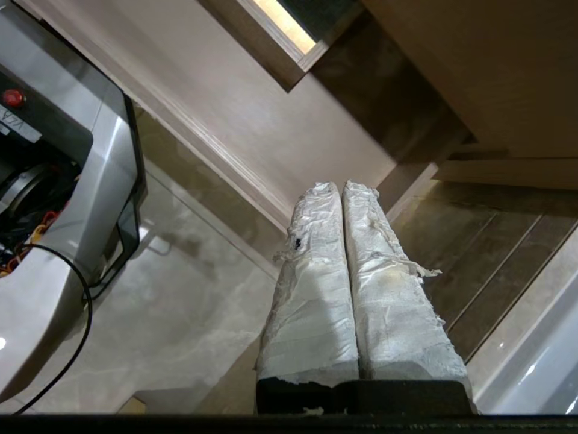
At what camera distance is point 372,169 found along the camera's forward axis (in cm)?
62.2

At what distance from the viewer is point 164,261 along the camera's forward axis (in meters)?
0.86

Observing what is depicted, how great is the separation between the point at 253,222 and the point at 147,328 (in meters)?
0.34

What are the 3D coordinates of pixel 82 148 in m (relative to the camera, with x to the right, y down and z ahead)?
(-0.324, -0.107, 0.620)

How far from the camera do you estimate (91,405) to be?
0.87m

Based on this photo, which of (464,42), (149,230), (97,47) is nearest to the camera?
(464,42)

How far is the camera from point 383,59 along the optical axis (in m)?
0.58

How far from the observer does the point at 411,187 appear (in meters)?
0.56

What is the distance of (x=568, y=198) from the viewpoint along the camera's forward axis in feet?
1.44

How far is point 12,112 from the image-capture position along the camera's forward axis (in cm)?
59.7

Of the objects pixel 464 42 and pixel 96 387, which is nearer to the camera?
pixel 464 42

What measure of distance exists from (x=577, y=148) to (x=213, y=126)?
0.44 m

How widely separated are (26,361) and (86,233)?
233 millimetres

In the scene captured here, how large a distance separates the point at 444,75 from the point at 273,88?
24.0 centimetres

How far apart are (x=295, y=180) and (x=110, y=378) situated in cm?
63.9

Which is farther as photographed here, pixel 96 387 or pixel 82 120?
pixel 96 387

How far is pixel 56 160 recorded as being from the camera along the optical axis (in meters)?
0.63

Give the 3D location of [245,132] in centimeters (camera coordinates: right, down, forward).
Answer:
(-6.2, -12.4, 56.9)

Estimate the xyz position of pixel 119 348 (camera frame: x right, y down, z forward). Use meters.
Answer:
(-0.374, 0.290, 0.866)

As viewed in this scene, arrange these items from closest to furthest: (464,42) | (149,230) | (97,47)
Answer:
(464,42), (97,47), (149,230)

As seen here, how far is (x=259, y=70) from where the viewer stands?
555 millimetres

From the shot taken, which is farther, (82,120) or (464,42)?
(82,120)

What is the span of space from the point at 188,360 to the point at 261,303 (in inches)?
8.29
